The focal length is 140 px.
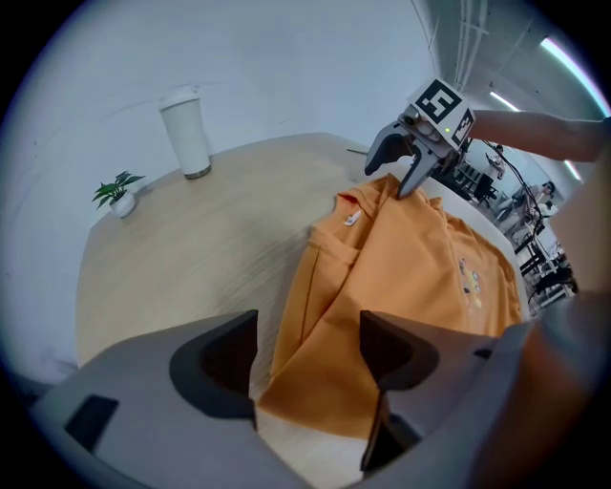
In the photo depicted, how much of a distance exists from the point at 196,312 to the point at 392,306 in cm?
19.7

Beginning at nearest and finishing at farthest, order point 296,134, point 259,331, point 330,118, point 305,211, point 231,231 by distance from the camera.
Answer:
point 259,331 → point 231,231 → point 305,211 → point 296,134 → point 330,118

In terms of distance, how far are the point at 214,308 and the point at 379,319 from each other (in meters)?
0.14

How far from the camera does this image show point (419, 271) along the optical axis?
0.475ft

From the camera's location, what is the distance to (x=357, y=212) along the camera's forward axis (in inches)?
8.10

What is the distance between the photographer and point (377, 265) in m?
0.14

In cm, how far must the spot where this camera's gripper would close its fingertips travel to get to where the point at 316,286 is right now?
2.4

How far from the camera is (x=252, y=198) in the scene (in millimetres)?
228

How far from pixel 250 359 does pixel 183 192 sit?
0.32 meters

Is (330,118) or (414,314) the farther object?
(330,118)

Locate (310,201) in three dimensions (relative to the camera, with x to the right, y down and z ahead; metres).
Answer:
(0.004, -0.068, 0.232)

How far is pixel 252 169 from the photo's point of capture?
0.969ft

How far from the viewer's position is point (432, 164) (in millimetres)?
161

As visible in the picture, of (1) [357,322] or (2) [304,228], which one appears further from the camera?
(2) [304,228]

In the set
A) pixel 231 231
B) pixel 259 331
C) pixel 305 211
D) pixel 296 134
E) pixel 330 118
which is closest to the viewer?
pixel 259 331

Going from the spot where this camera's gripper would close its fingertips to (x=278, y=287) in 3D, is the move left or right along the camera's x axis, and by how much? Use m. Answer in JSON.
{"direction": "left", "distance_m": 0.038}

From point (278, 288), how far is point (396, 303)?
121 millimetres

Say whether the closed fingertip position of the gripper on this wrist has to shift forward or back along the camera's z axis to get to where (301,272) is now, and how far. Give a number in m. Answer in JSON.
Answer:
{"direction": "forward", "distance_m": 0.030}

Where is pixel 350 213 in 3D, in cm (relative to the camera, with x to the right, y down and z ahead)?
(6.4, -4.5, 20.8)

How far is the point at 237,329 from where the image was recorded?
6.1cm

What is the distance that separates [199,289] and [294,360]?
118mm

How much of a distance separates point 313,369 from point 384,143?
1.068 ft

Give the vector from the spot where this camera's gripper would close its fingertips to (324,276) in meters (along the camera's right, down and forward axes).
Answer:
(0.007, -0.022, 0.024)

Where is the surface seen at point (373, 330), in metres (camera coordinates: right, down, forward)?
(0.035, 0.047, 0.066)

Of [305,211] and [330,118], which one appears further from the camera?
[330,118]

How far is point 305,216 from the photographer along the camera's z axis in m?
0.21

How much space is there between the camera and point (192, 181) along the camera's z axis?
25.7cm
